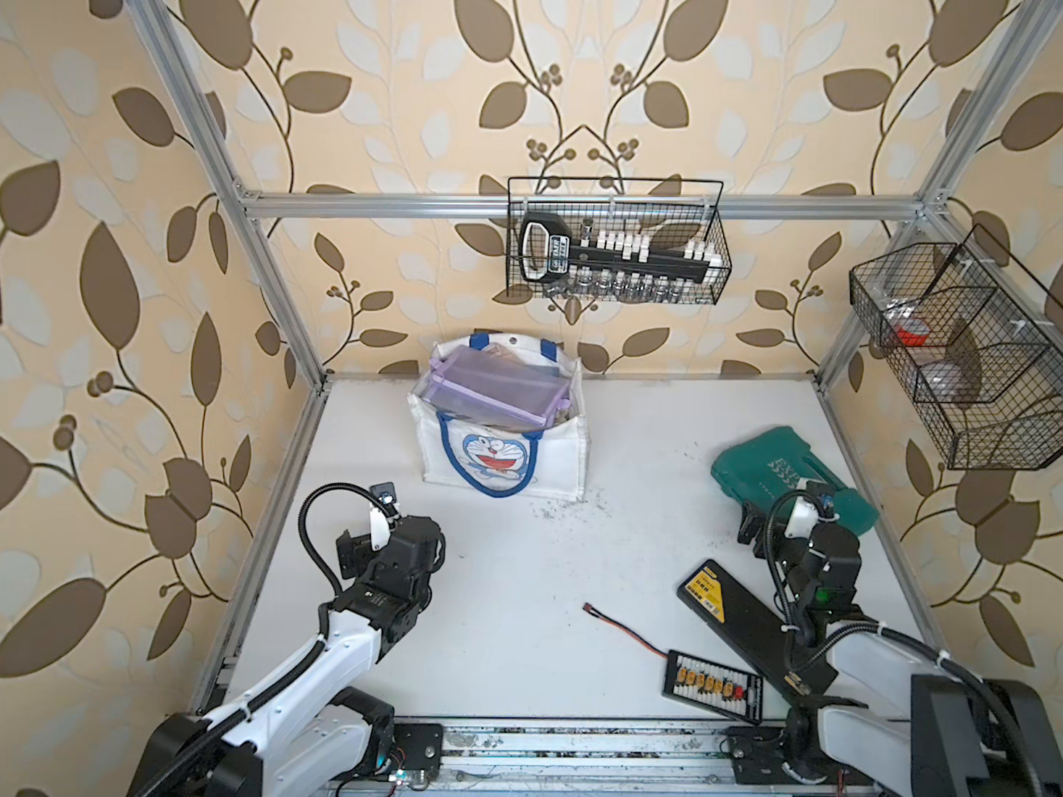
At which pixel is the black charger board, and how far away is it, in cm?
(702, 684), 79.8 cm
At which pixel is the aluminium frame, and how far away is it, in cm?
(455, 753), 76.4 cm
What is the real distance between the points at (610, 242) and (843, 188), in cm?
44.6
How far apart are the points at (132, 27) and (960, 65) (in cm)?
117.6
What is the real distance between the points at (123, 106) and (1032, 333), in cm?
123.6
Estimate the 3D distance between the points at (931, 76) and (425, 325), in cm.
95.3
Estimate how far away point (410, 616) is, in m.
0.64
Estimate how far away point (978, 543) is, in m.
0.85
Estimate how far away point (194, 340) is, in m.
0.85
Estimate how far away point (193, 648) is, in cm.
84.9
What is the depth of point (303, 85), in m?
0.81
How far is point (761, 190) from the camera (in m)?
0.93
